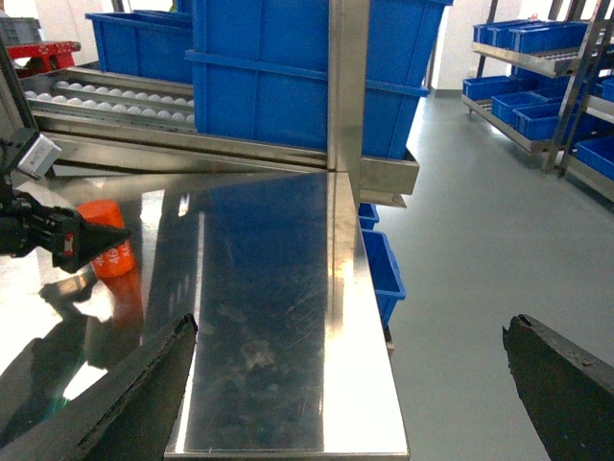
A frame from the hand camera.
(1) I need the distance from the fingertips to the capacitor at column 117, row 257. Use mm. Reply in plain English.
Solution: About 428mm straight-line.
